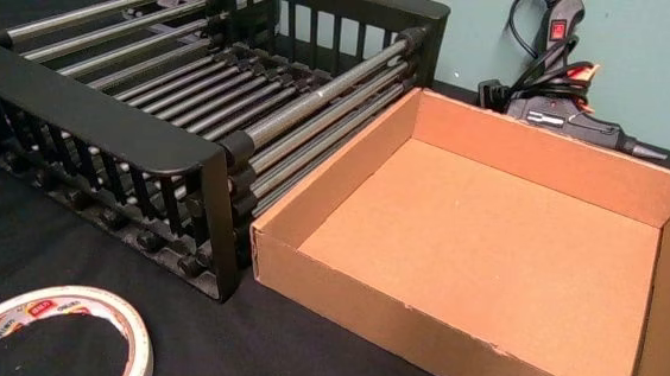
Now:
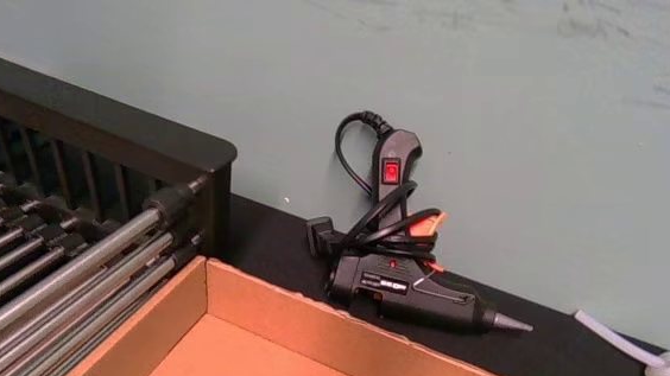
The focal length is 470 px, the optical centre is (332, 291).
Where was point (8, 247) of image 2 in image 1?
[272, 93]
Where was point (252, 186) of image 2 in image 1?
hidden
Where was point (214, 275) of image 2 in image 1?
[424, 103]
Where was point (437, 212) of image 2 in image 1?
[592, 65]
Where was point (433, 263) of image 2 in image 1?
[585, 105]
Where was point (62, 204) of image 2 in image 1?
[304, 67]
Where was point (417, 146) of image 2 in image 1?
[581, 9]
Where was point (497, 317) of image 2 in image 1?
[636, 147]
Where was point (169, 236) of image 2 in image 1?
[404, 65]
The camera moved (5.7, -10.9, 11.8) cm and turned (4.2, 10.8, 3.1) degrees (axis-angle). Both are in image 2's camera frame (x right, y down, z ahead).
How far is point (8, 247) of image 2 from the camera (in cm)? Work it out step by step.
Same point in image 1: (272, 93)
Lens distortion: small
With the camera's turn undone = (272, 93) rotated by (-4.2, -10.8, -3.1) degrees = (172, 131)
Parallax in x = 172 - 8 = 164 px
Pixels from centre = 172 - 332 = -160 px
Depth = (focal length × move right - pixels from centre × move ahead) / parallax = (470 × 5.7 - (-160) × 11.8) / 164 = (2679 - (-1888)) / 164 = 4567 / 164 = 27.8 cm
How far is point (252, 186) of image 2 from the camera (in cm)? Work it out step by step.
Same point in image 1: hidden, so can't triangulate
Estimated depth ≈ 35.9 cm
